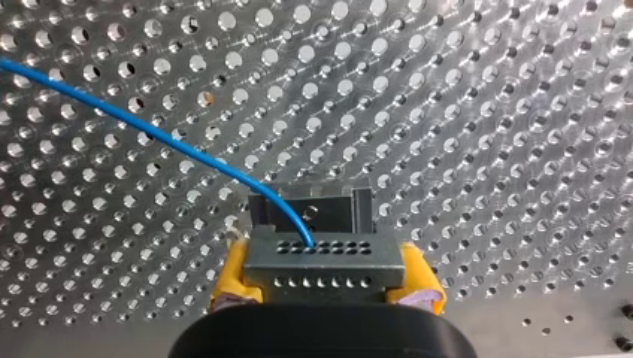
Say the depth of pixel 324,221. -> That's 14.0 cm.
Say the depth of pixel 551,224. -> That's 29.0 cm.
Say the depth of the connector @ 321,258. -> That's 11.8 cm.
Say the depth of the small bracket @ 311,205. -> That's 13.8 cm.
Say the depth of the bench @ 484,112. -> That's 26.1 cm.
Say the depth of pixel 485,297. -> That's 31.5 cm.
